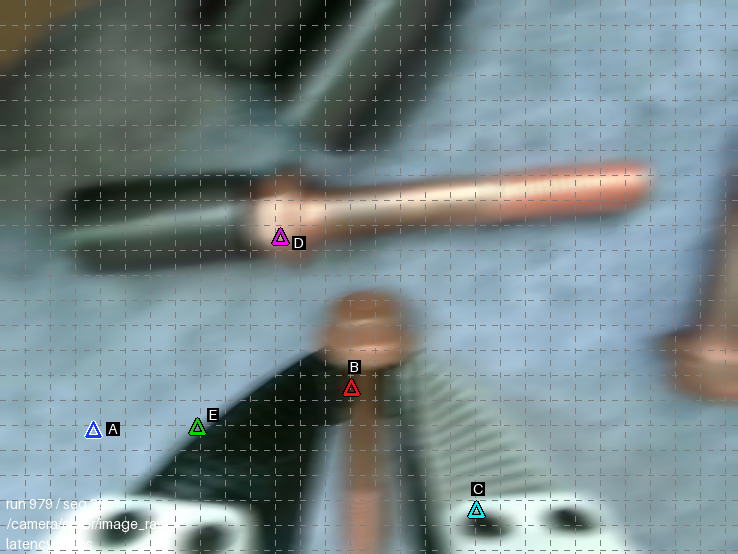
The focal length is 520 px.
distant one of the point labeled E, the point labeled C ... point labeled E
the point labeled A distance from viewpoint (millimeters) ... 129
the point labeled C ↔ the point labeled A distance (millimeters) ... 100
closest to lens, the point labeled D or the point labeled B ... point labeled D
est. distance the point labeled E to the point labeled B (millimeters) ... 42
